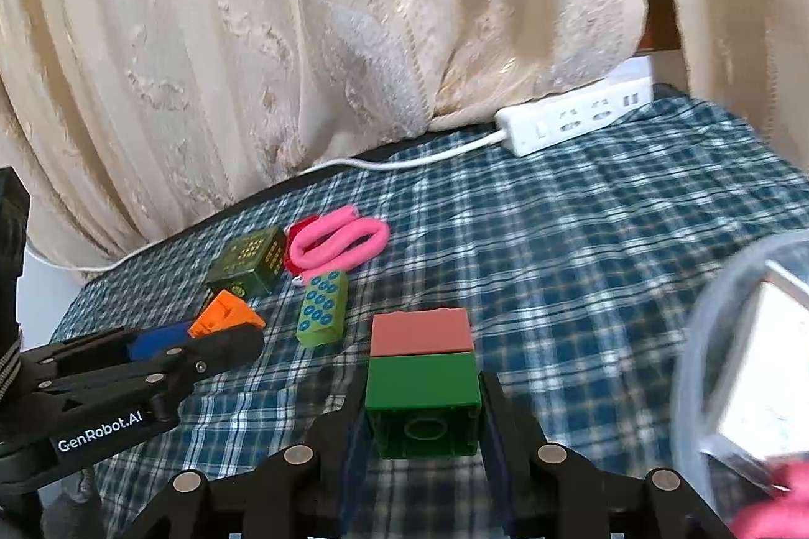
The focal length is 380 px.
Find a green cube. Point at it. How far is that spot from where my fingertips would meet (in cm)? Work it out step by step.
Where the fingertips would meet: pixel (432, 387), depth ~ 12.9 cm
Green cube: pixel (421, 401), depth ~ 10.0 cm
Forward = object depth - fingertip depth = 10.0 - 12.9 = -2.9 cm
Right of the fingertips ~ -0.3 cm
Down from the fingertips ~ -0.4 cm
Straight-line distance = sqrt(forward**2 + right**2 + down**2) = sqrt((-2.9)**2 + (-0.3)**2 + (-0.4)**2) = 2.9 cm
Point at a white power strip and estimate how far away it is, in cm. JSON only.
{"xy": [542, 124], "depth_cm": 33.7}
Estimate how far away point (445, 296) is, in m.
0.244
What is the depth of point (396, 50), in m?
0.328
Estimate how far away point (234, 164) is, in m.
0.482
